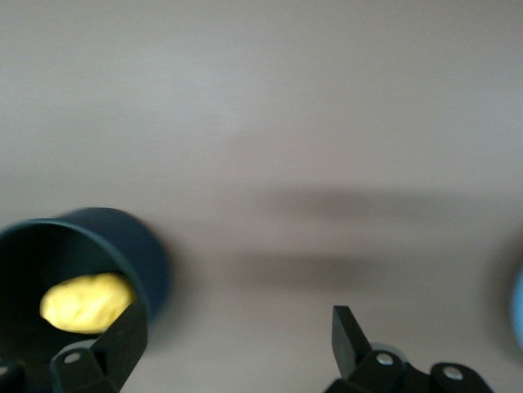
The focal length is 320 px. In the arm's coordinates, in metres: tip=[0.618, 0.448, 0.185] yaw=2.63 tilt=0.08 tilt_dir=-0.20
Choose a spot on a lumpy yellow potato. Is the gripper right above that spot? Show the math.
Lumpy yellow potato: at (84, 304)
Where the gripper would land: (265, 227)
Error right in the picture ≈ -0.179 m
Error up in the picture ≈ -0.066 m
Picture right, in the arm's axes = (cos(yaw), sin(yaw)) = (cos(2.63), sin(2.63)) = (-0.872, 0.490)
Picture up, in the arm's axes = (-sin(yaw), cos(yaw)) = (-0.490, -0.872)
Move = error right × picture right + error up × picture up = -0.179 × (-0.872, 0.490) + (-0.066) × (-0.490, -0.872) = (0.188, -0.030) m
Goal = tip + move = (0.618, 0.448) + (0.188, -0.030) = (0.806, 0.418) m
Length of the move = √(0.188² + (-0.030)²) = 0.190 m
Lined up (within 0.02 m)? 0.190 ≥ 0.02, so no
